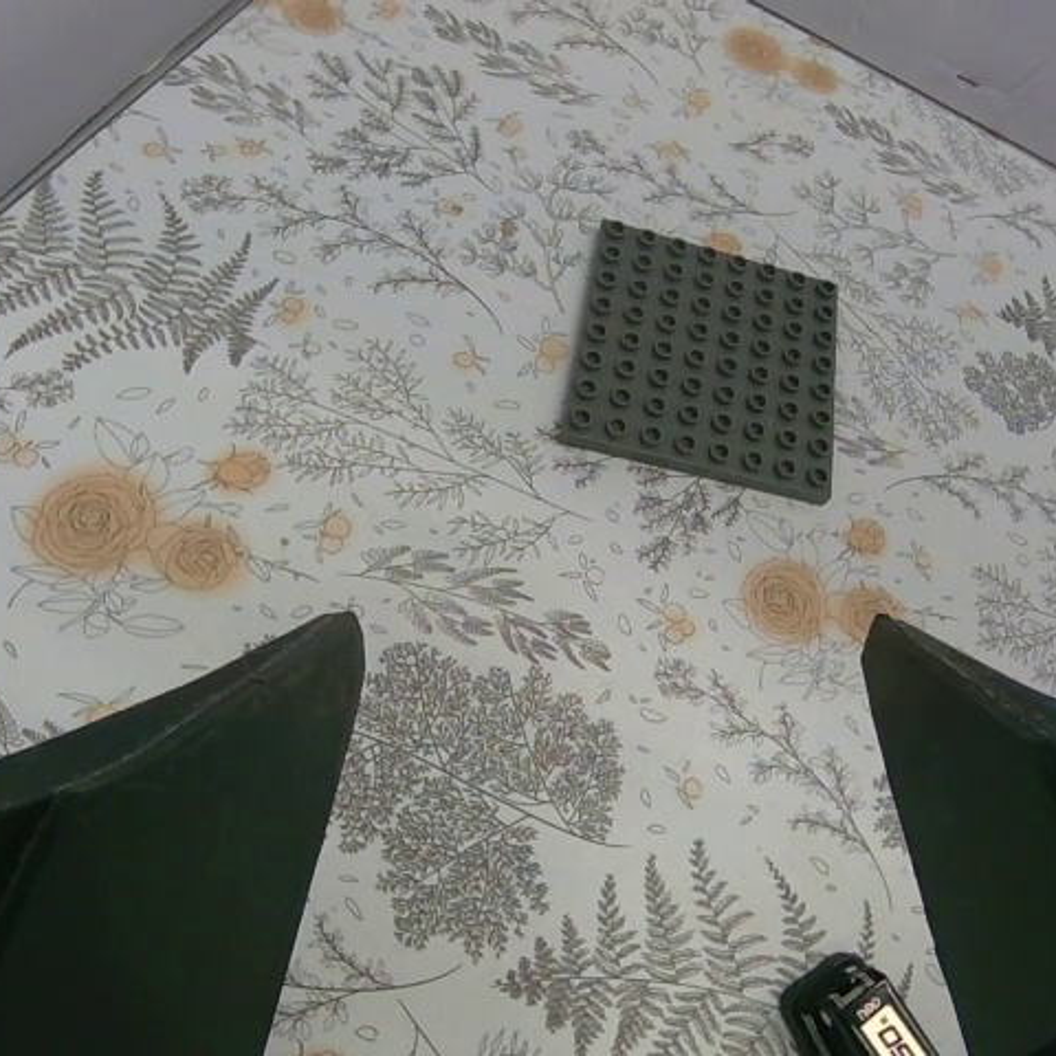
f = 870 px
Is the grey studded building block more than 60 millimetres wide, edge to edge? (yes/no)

yes

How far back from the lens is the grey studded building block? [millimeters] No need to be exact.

roughly 409 millimetres

